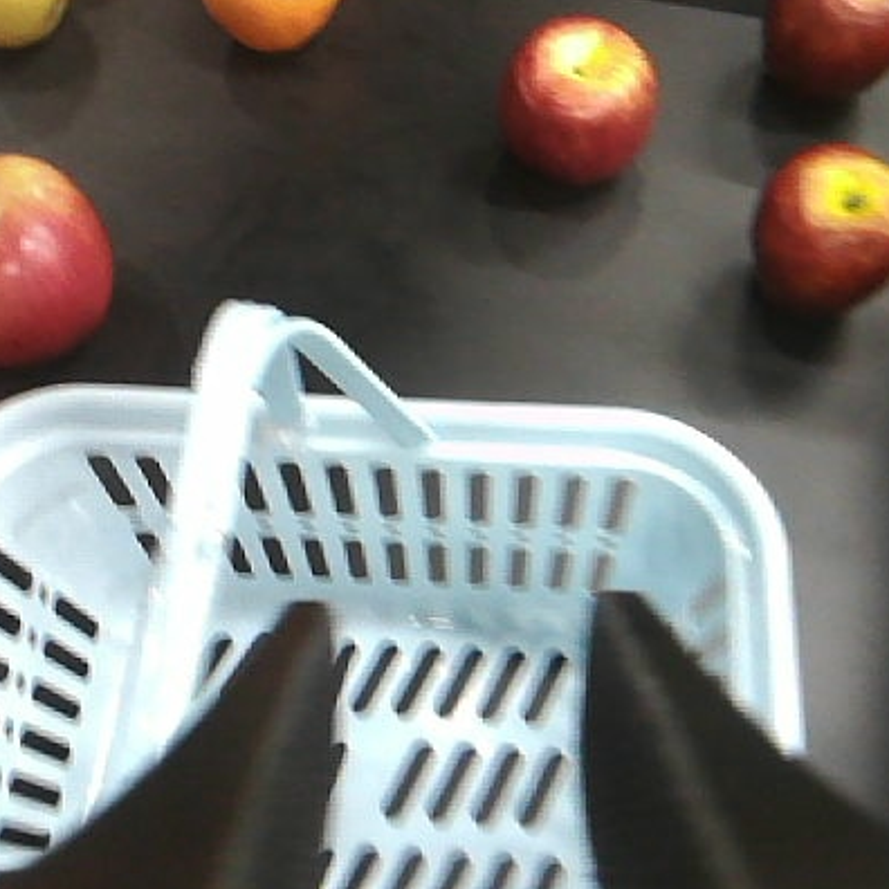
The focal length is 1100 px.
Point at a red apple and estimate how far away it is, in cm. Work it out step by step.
Location: (582, 84)
Edge pixels: (543, 171), (615, 26)
Apparent size = √((615 - 543)² + (171 - 26)²) = 162 px
Real size ≈ 7.8 cm
Distance = focal length · real size / apparent size = 1100 · 7.8 / 162 = 53.0 cm
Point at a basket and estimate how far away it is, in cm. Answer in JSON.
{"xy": [102, 544], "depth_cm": 42.7}
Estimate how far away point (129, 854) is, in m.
0.07
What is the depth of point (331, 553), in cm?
45.4
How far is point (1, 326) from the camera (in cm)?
49.4
